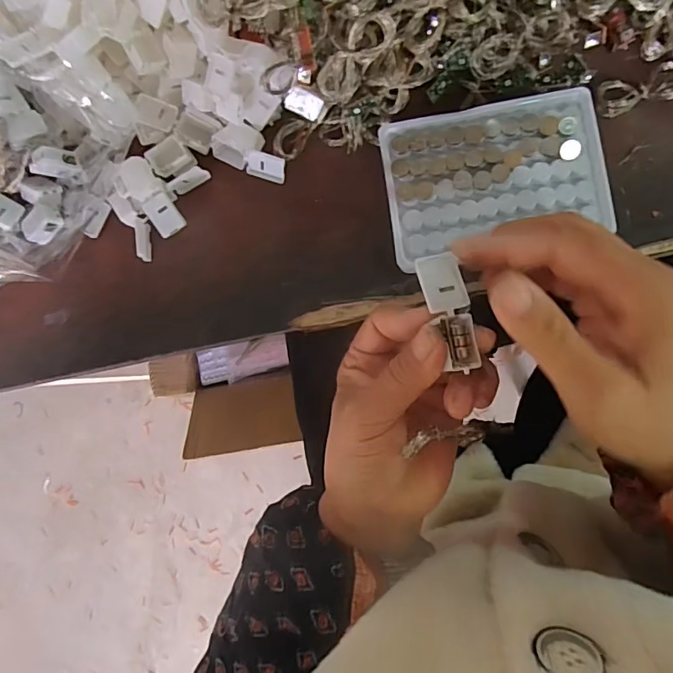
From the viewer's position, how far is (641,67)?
29.8cm

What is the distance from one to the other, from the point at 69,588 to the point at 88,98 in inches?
46.40

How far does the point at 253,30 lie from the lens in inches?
10.87

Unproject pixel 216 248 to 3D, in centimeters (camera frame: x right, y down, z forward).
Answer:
(-8.7, -6.5, 35.2)

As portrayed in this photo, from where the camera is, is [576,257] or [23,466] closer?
[576,257]

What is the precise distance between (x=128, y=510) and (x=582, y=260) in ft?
3.760

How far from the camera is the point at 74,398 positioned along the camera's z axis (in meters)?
1.158

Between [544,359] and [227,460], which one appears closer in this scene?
[544,359]

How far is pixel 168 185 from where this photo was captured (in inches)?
13.36

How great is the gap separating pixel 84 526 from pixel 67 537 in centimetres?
5.2

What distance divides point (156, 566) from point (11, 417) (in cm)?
50.2

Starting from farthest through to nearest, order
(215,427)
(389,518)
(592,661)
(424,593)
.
(215,427)
(389,518)
(424,593)
(592,661)

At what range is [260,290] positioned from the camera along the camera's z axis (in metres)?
0.346

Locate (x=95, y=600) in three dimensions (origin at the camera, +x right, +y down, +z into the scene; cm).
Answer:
(-52.8, 57.9, 110.8)

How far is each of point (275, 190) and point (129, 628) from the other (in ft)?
3.670

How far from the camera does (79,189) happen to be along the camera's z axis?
0.357m

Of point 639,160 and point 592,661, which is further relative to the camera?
point 639,160

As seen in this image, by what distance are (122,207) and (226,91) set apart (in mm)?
109

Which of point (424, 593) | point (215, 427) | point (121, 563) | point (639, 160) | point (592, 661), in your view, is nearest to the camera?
point (592, 661)

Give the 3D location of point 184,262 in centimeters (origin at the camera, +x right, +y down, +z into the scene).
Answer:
(-11.1, -5.5, 35.7)

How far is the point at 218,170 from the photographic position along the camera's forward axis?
1.140 ft

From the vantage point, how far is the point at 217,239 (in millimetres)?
352

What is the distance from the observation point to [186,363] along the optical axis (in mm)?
890
